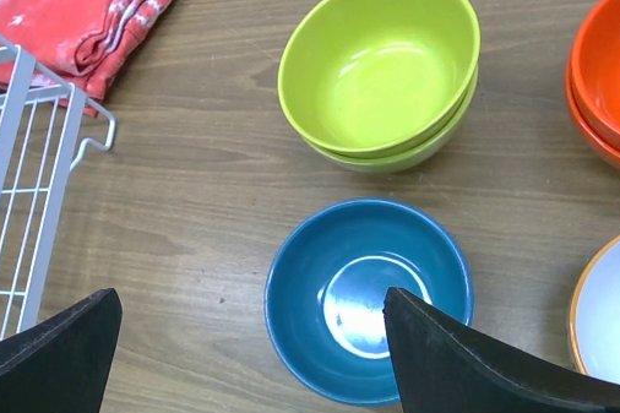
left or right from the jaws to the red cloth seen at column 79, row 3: left
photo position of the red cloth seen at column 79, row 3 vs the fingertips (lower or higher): higher
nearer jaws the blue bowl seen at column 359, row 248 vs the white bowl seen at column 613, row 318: the blue bowl
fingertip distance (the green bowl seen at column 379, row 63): 22.1 cm
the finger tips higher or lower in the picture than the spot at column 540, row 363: higher
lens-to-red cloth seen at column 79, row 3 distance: 45.1 cm
